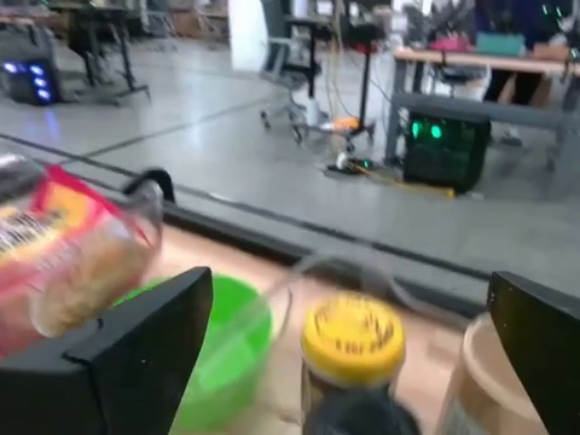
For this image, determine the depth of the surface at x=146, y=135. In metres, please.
3.618
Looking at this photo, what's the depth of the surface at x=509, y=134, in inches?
130.1
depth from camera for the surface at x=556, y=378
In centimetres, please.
7.7
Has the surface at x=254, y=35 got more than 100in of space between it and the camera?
Yes
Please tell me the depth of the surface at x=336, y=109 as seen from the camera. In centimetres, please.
371.9
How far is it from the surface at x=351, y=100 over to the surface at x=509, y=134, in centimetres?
150.8
